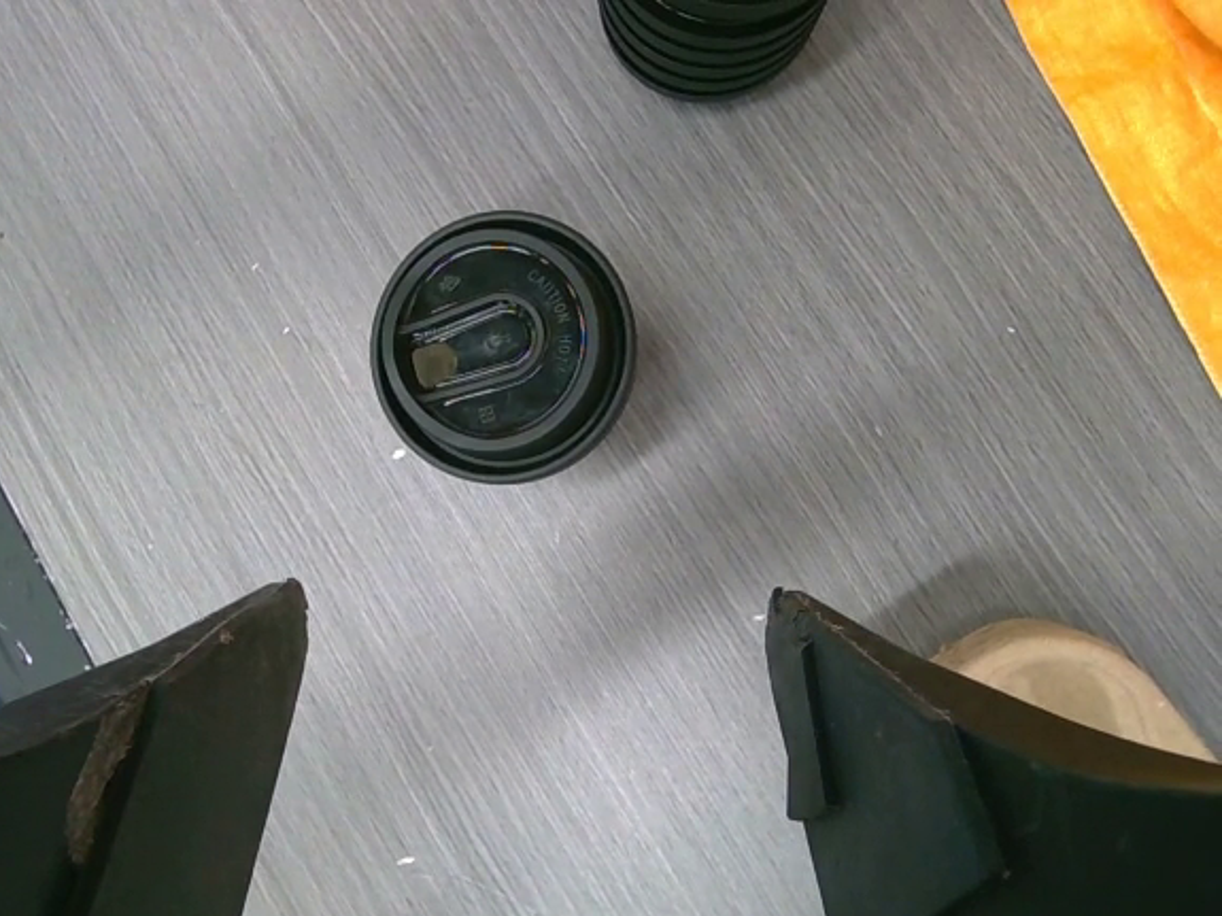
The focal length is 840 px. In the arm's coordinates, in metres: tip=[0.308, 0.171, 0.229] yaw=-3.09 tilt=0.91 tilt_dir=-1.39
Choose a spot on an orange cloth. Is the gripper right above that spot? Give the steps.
Orange cloth: pixel (1129, 64)
Where the gripper would land: (620, 563)
Error right in the image ≈ 0.195 m
Error up in the image ≈ 0.193 m
Image right, in the arm's axes = (cos(yaw), sin(yaw)) = (cos(-3.09), sin(-3.09)) = (-0.999, -0.052)
Image up, in the arm's axes = (-sin(yaw), cos(yaw)) = (0.052, -0.999)
Move = error right * image right + error up * image up = 0.195 * (-0.999, -0.052) + 0.193 * (0.052, -0.999) = (-0.185, -0.203) m
New position = tip + move = (0.308, 0.171) + (-0.185, -0.203) = (0.123, -0.032) m
Length of the move = sqrt((-0.185)^2 + (-0.203)^2) = 0.275 m
Lined up (within 0.02 m)? 0.275 >= 0.02, so no
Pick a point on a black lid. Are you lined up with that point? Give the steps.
Black lid: pixel (502, 330)
Where the gripper would land: (620, 563)
Error right in the image ≈ -0.029 m
Error up in the image ≈ 0.077 m
Image right, in the arm's axes = (cos(yaw), sin(yaw)) = (cos(-3.09), sin(-3.09)) = (-0.999, -0.052)
Image up, in the arm's axes = (-sin(yaw), cos(yaw)) = (0.052, -0.999)
Move = error right * image right + error up * image up = -0.029 * (-0.999, -0.052) + 0.077 * (0.052, -0.999) = (0.033, -0.075) m
New position = tip + move = (0.308, 0.171) + (0.033, -0.075) = (0.341, 0.096) m
Length of the move = sqrt(0.033^2 + (-0.075)^2) = 0.082 m
Lined up (within 0.02 m)? 0.082 >= 0.02, so no
